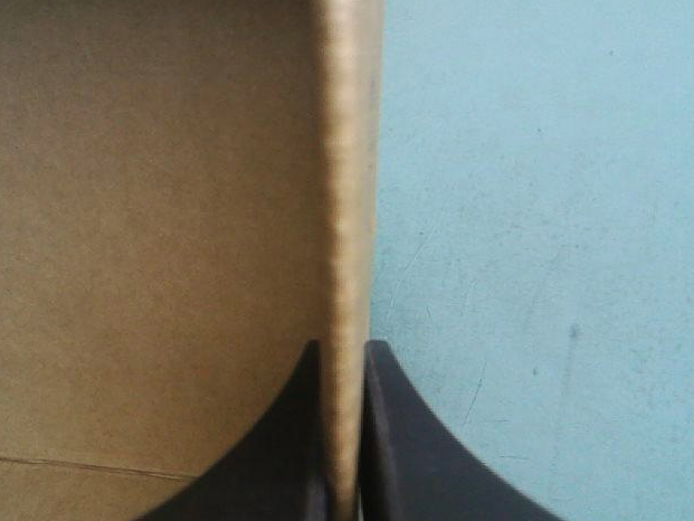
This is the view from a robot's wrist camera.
What is the distance between the camera and the surface at (399, 219)?
approx. 390 millimeters
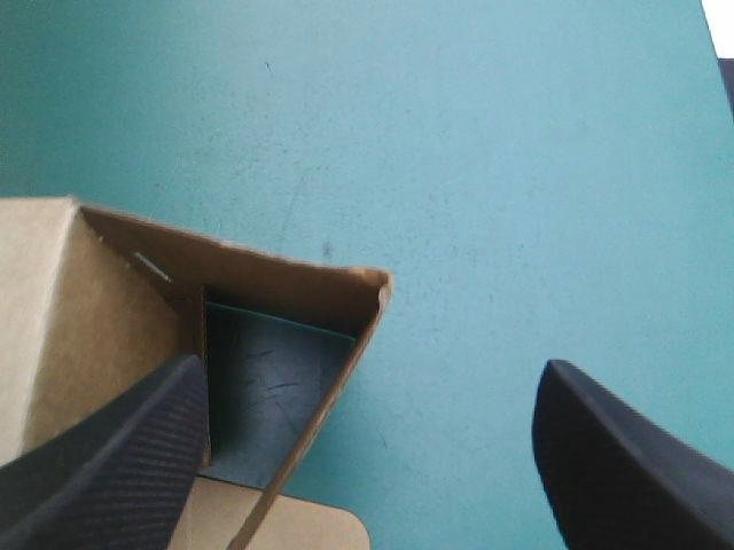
What is the distance between the camera and the surface at (582, 60)?
approx. 443 millimeters
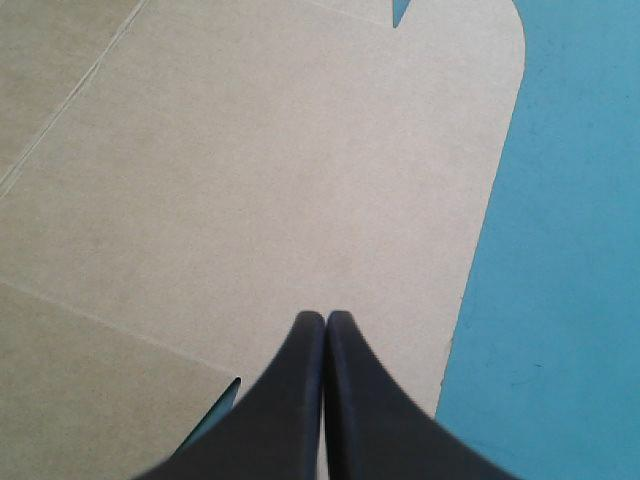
What is the distance between the camera and the surface at (61, 398)?
approx. 248 millimeters
